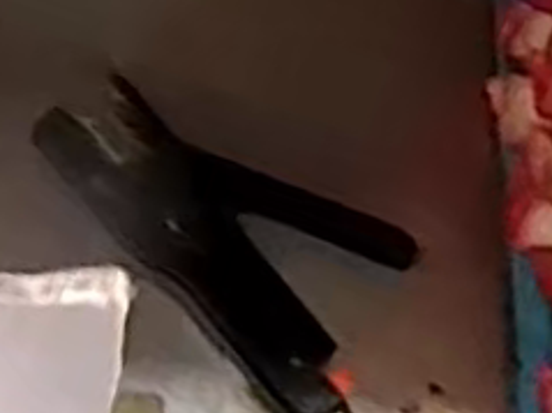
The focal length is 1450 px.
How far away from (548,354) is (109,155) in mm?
208

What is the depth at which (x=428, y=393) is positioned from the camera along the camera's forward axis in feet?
2.142

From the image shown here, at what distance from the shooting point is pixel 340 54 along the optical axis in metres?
0.810

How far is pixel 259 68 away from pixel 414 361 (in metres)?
0.215

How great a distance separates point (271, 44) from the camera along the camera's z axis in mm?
818

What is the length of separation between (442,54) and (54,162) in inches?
10.36

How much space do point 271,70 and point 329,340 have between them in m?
0.222

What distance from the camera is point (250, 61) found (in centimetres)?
81.0

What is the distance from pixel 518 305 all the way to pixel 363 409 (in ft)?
0.270

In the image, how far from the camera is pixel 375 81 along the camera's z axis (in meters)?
0.800

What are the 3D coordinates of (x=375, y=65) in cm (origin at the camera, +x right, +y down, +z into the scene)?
(5.4, -7.8, 80.6)

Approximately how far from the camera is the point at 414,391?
0.655m

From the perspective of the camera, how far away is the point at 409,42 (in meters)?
0.814

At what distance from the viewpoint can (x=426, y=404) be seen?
64.9 centimetres

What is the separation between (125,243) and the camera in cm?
63.5

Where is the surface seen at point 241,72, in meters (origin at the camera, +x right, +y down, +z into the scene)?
(-0.019, -0.075, 0.805)

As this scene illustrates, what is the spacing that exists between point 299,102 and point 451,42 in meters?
0.095

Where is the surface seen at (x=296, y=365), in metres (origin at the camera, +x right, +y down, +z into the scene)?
(0.008, 0.068, 0.626)
